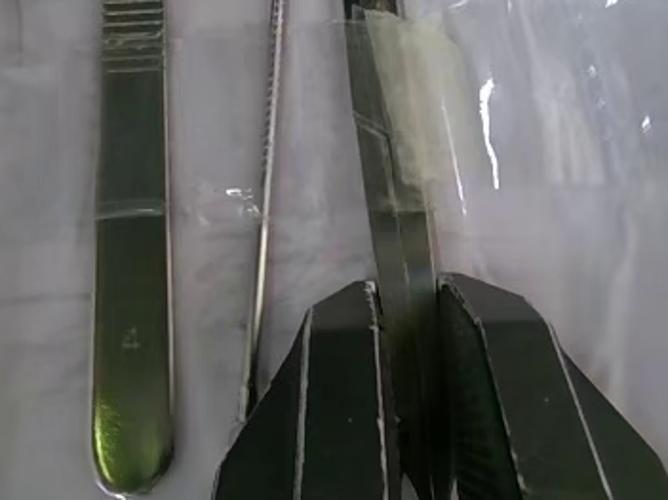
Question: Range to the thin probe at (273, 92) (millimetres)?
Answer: Around 118 millimetres.

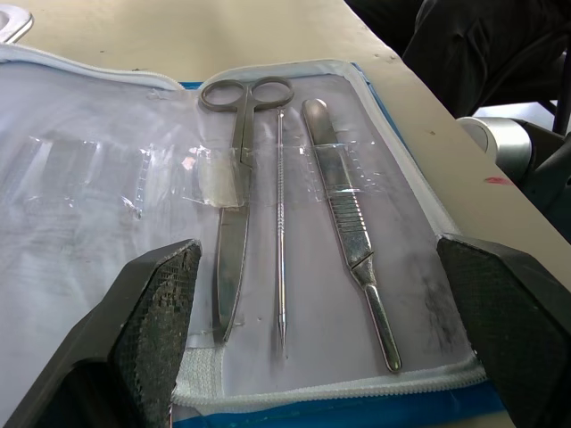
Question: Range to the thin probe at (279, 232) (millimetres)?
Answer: Around 112 millimetres.

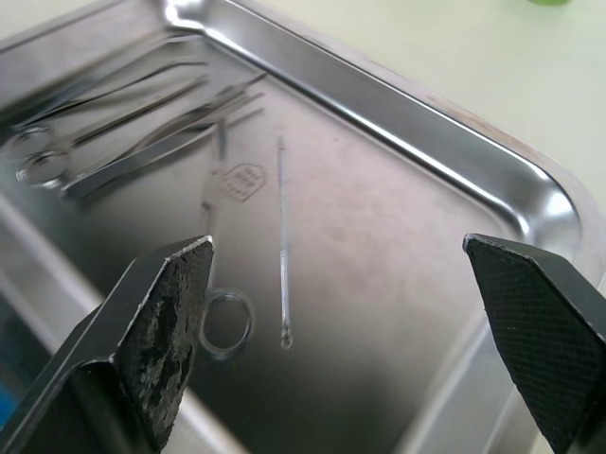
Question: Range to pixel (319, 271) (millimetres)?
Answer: Around 156 millimetres.

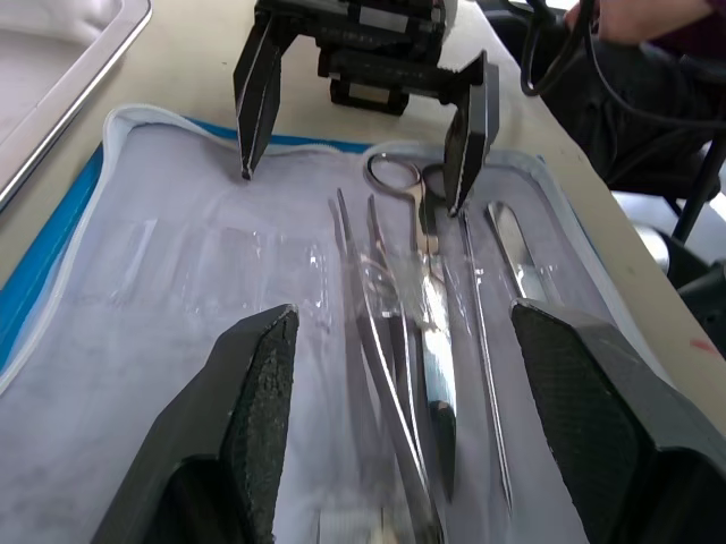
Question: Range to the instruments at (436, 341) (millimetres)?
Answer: Around 129 millimetres.

